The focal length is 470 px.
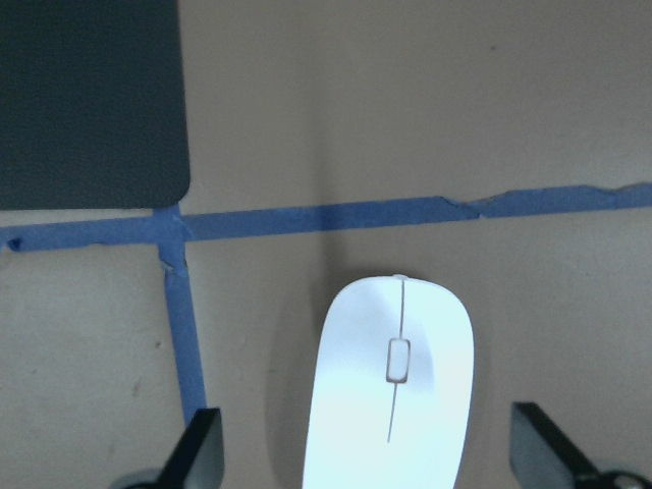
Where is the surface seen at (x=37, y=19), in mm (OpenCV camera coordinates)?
(-99, -74, 156)

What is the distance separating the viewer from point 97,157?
0.167 metres

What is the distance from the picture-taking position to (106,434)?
0.192 meters

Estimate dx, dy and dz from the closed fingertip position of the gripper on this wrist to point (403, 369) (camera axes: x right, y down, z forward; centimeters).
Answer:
(1.5, -1.4, 0.9)

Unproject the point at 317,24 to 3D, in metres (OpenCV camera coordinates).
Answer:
(-0.005, -0.073, 0.159)

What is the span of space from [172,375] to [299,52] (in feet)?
0.431

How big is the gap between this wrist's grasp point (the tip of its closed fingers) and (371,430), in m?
0.015

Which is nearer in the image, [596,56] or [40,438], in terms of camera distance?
[596,56]

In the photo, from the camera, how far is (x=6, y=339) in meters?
0.182

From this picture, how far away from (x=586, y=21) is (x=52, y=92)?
185mm

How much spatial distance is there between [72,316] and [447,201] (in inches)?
5.86

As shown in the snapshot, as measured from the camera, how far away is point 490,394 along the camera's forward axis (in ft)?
0.624

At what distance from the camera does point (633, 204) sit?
0.174 meters

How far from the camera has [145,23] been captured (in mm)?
157

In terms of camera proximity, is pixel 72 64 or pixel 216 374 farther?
pixel 216 374

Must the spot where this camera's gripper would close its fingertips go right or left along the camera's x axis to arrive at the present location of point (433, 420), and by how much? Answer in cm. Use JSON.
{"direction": "right", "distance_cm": 2.6}

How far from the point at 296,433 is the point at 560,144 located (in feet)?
0.497

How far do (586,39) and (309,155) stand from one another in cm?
10.4

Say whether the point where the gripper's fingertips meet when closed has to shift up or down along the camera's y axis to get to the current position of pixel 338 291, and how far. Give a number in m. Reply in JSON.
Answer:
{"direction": "up", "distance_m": 0.041}

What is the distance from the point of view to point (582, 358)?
0.188m

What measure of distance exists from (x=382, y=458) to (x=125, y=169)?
141 millimetres

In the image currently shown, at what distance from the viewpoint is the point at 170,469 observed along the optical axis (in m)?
0.111

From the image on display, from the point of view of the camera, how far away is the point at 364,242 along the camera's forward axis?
0.577ft

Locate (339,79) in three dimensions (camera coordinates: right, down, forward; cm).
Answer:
(0.3, -5.6, 16.3)

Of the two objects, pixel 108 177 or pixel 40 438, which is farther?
pixel 40 438
